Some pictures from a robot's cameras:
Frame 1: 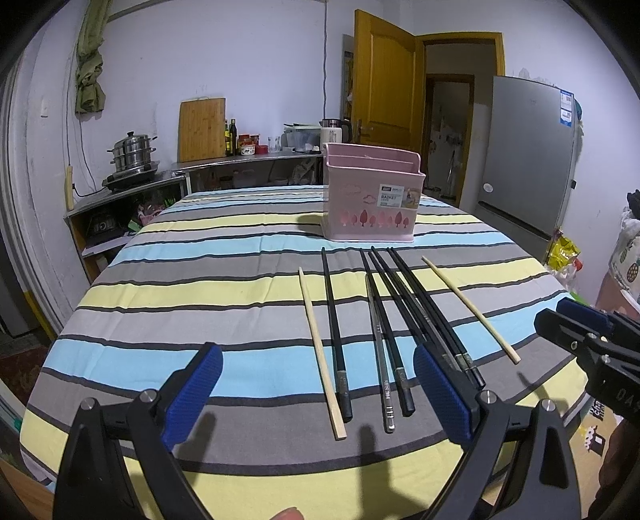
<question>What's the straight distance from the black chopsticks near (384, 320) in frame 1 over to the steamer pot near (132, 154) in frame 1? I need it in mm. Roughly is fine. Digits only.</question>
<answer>1430</answer>
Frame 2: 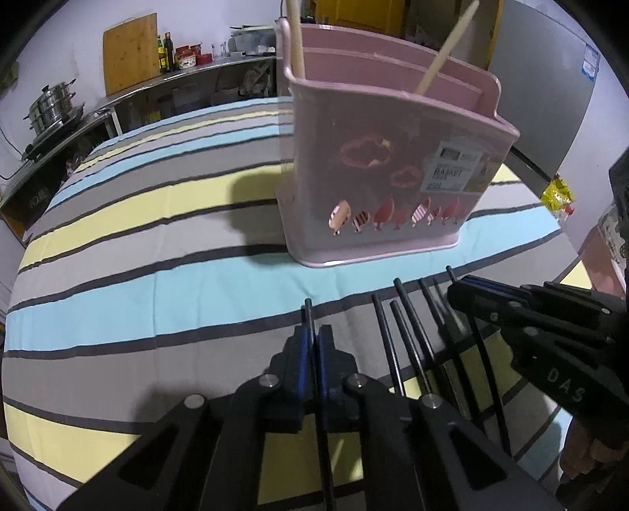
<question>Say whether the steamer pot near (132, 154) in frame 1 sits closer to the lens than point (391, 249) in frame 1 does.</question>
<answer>Nope.</answer>
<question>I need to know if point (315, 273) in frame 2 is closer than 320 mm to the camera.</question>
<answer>Yep.</answer>
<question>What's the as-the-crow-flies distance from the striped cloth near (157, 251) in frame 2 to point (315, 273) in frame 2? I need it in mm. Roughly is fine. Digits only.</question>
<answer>116</answer>
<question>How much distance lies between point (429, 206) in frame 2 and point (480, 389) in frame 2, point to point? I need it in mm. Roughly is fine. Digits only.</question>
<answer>122</answer>
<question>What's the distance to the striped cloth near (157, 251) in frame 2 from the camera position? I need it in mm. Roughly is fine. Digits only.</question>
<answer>150</answer>
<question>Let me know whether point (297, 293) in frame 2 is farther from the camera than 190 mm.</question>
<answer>Nope.</answer>
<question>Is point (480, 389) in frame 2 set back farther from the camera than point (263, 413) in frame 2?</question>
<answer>Yep.</answer>
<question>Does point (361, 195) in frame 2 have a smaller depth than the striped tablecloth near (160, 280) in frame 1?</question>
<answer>Yep.</answer>
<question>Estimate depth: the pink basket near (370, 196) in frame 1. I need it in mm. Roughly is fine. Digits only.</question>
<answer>326</answer>
